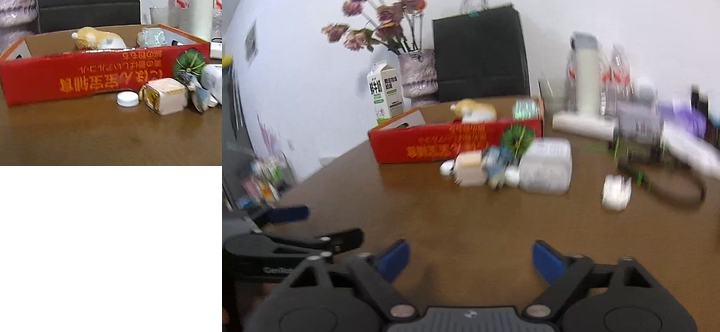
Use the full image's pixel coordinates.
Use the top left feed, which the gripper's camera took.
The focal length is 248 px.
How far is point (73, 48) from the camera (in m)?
0.54
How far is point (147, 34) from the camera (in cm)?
50.6
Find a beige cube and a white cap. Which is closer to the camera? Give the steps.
Beige cube: at (165, 95), depth ≈ 29.0 cm
White cap: at (127, 99), depth ≈ 32.7 cm
Compare the depths: 29.0 < 32.7
Answer: beige cube
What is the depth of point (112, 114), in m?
0.31
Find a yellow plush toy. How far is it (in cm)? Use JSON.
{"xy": [94, 38], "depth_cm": 48.2}
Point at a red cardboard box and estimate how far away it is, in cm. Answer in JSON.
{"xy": [101, 78], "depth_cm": 34.9}
